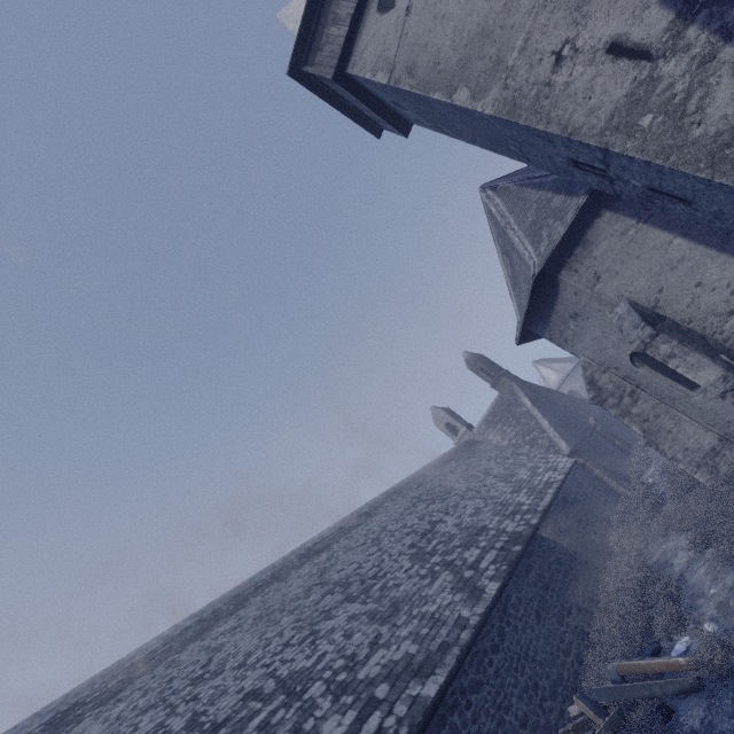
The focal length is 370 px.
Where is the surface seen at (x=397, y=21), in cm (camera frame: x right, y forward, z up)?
(73, 884, 833)

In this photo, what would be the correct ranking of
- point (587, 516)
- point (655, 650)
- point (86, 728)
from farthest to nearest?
1. point (587, 516)
2. point (86, 728)
3. point (655, 650)

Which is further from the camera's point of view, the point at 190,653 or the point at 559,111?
the point at 190,653

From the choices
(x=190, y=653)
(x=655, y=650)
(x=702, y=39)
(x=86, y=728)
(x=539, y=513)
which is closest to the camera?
(x=702, y=39)

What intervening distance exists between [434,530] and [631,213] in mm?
12444

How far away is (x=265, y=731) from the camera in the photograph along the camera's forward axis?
7.27 metres

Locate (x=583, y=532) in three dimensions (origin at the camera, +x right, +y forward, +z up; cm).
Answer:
(841, 1427, -645)

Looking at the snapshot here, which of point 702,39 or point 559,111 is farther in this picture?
point 559,111

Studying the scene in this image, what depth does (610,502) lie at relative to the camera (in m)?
17.3

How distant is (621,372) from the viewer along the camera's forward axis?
11.9 metres

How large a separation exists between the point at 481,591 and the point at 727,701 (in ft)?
16.9

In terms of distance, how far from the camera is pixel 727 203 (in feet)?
20.6

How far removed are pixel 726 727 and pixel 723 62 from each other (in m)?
9.79

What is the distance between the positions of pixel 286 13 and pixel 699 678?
21103mm

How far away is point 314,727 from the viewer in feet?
23.2

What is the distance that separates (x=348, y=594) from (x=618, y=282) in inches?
481

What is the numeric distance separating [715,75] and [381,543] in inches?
612

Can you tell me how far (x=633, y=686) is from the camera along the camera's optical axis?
22.6 feet

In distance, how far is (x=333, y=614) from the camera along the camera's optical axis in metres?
10.8

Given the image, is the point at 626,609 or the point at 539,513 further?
the point at 539,513

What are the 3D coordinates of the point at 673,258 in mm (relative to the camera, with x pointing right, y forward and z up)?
(7693, 9203, 2718)

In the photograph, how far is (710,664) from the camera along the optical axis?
6105 mm

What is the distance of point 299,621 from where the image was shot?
1089 centimetres
